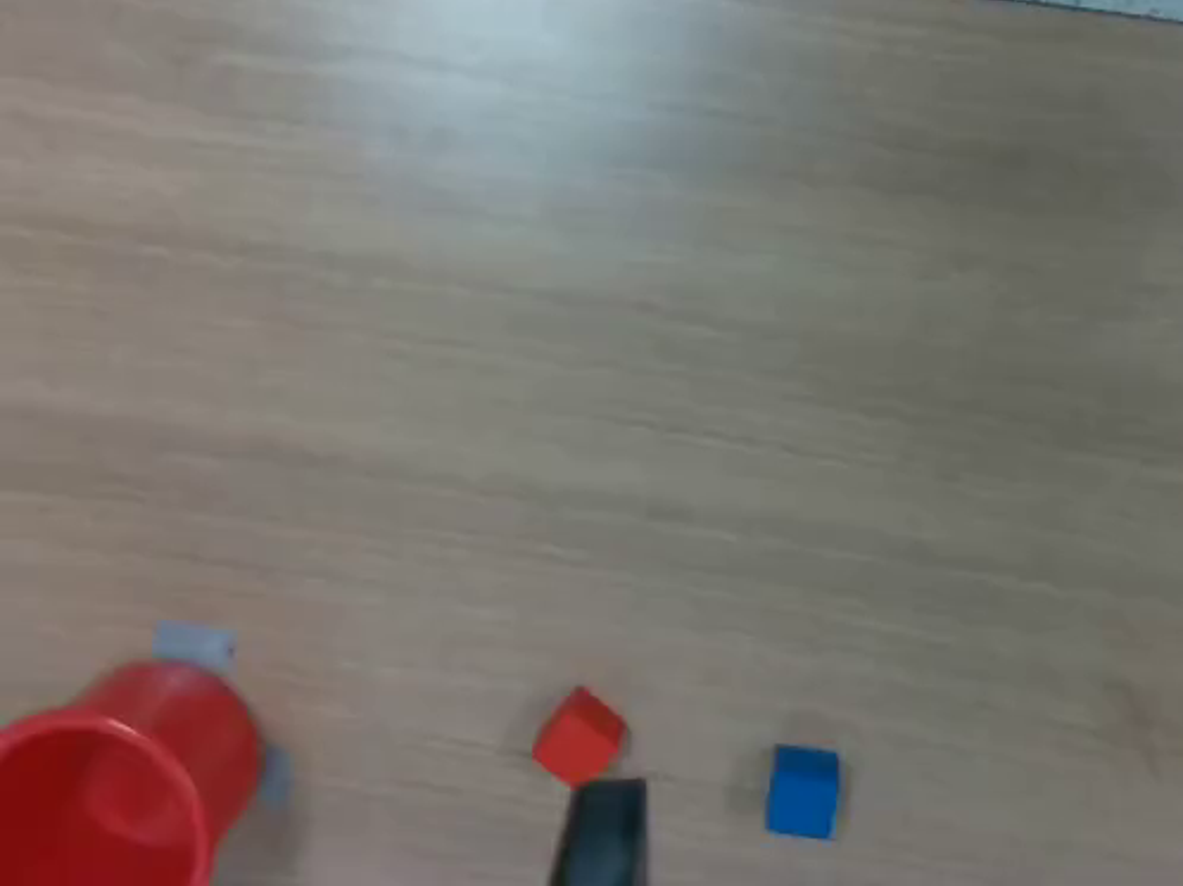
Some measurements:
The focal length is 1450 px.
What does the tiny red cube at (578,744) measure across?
28mm
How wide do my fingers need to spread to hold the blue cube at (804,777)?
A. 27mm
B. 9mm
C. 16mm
A. 27mm
